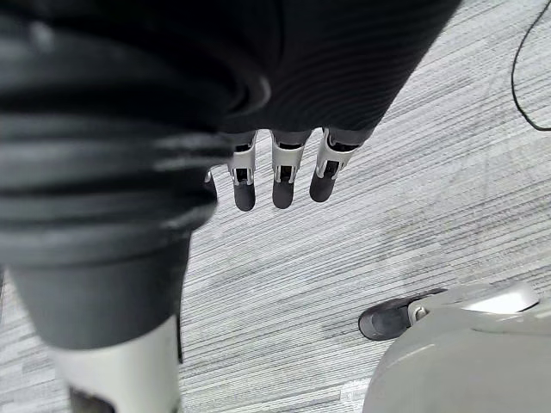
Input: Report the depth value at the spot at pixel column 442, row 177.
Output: 20.4 inches.
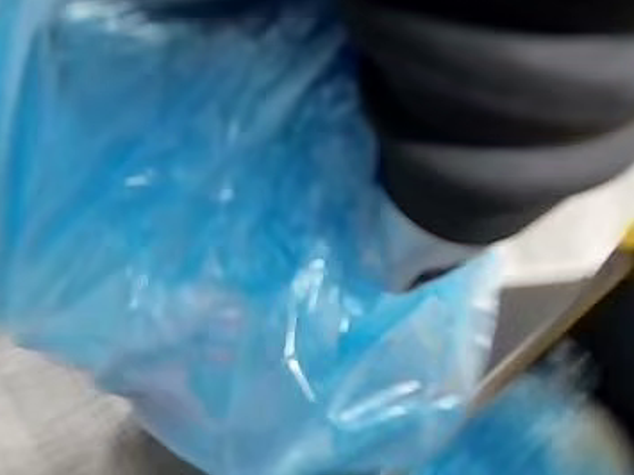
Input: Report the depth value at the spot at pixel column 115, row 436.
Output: 20.7 inches.
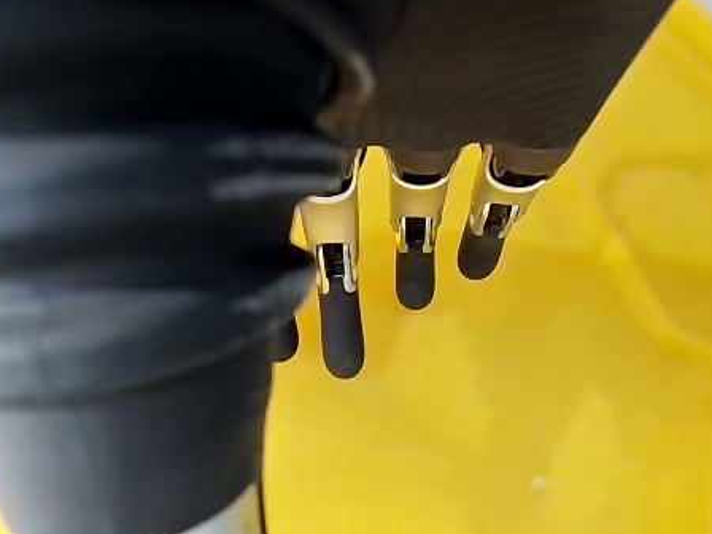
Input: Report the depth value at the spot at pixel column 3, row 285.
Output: 1.8 inches.
